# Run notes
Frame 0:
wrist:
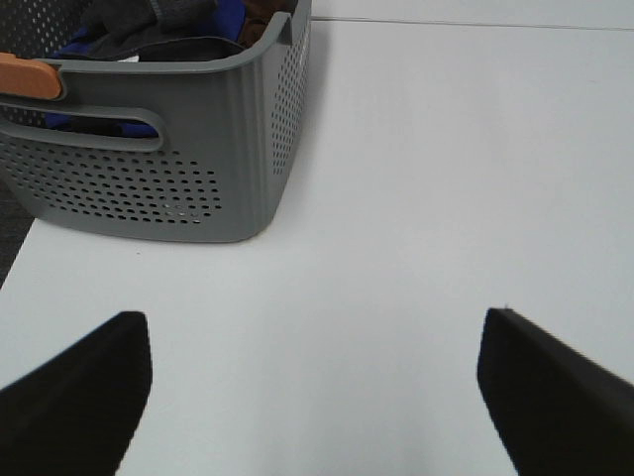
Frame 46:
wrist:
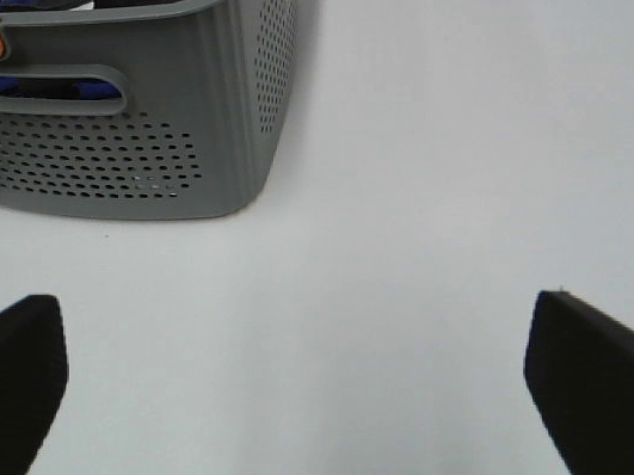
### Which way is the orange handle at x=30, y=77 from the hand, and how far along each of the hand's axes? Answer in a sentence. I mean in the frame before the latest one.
In gripper coordinates, the offset from the fingertips to the orange handle at x=30, y=77 is 16.4 centimetres left, 4.6 centimetres up and 20.1 centimetres forward.

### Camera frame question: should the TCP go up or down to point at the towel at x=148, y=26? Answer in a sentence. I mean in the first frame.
To point straight at the towel at x=148, y=26, the robot's hand shifts in its camera picture up.

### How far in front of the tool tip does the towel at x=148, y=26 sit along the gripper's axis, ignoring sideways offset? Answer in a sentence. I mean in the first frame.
The forward offset of the towel at x=148, y=26 from the gripper's fingertips along the gripper's axis is 41.3 centimetres.

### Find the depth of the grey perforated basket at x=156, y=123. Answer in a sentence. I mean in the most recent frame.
The camera sees the grey perforated basket at x=156, y=123 at a depth of 35.5 centimetres.

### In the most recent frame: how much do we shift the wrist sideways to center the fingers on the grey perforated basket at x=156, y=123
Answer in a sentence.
The lateral offset of the grey perforated basket at x=156, y=123 from the gripper fingertips is 8.1 centimetres left.

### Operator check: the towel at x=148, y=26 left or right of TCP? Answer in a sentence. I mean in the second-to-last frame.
To grasp the towel at x=148, y=26, the jaws have to slide left.

